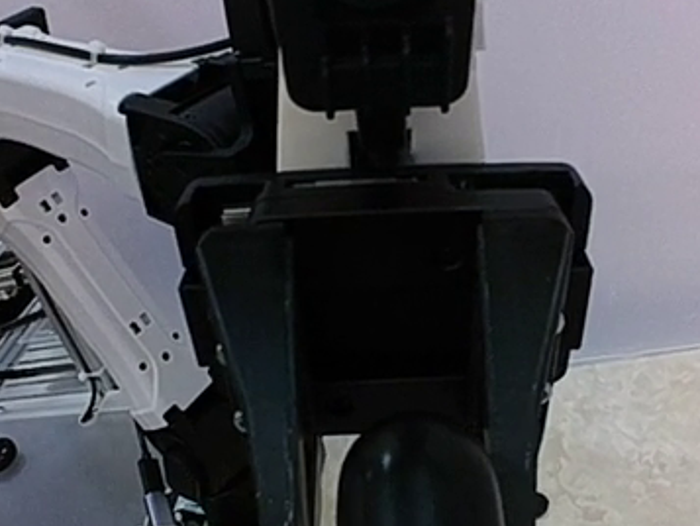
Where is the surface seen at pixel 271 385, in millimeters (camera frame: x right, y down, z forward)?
(-14, 22, 120)

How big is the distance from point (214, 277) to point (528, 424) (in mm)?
68

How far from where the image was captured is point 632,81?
0.514 meters

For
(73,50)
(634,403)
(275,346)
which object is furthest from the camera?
(634,403)

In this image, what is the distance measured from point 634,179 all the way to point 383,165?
0.457 m

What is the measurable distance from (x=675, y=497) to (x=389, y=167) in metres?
0.421

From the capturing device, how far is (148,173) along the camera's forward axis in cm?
28.4

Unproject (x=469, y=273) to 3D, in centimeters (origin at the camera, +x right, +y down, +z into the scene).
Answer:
(2.7, 0.2, 15.0)

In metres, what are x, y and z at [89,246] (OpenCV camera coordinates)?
(-0.180, -0.014, 0.439)

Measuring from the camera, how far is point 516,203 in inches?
5.74

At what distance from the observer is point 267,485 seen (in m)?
0.111

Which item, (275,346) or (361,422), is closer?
(275,346)

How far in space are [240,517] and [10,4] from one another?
0.508 meters

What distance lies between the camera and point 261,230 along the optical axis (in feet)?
0.461

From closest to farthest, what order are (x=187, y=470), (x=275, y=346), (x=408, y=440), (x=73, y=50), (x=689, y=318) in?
(x=408, y=440), (x=275, y=346), (x=73, y=50), (x=187, y=470), (x=689, y=318)

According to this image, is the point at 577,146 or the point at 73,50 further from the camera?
the point at 577,146

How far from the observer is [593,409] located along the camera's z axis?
557 millimetres

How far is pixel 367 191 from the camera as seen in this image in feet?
0.509

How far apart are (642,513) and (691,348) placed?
24.5cm

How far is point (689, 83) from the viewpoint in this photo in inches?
19.91

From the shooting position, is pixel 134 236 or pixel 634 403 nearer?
pixel 634 403

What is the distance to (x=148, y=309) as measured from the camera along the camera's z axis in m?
0.458

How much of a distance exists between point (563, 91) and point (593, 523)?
35.0cm
